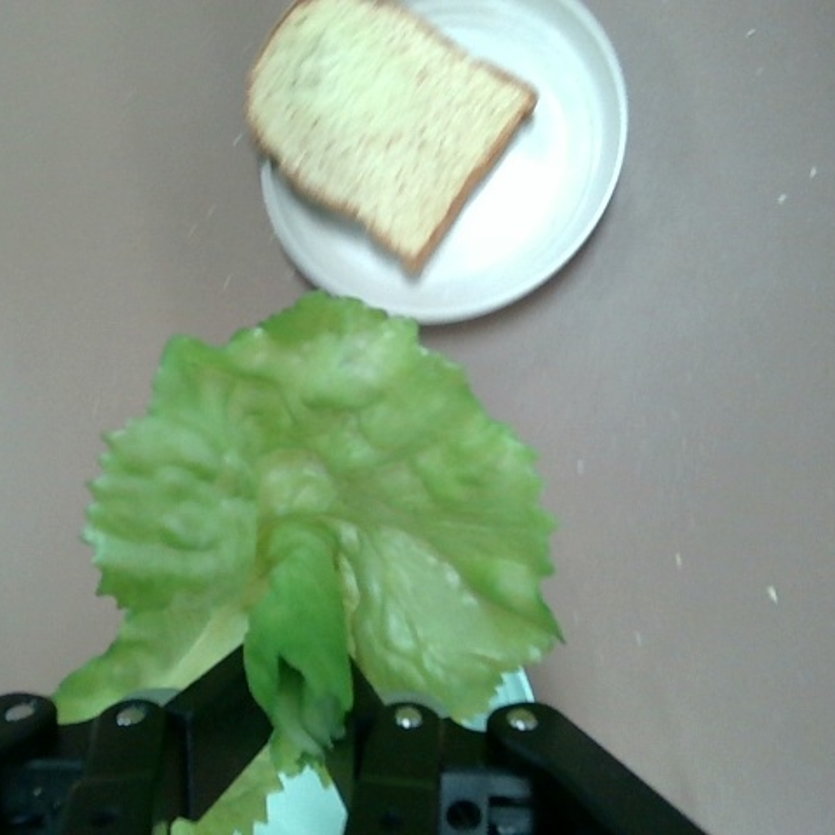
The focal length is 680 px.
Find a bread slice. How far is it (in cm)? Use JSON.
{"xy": [380, 120], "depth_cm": 36.7}
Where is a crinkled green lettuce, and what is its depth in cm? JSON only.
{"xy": [313, 503], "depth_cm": 16.3}
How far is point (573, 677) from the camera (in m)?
0.361
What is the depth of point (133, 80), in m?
0.443
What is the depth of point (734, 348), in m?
0.349
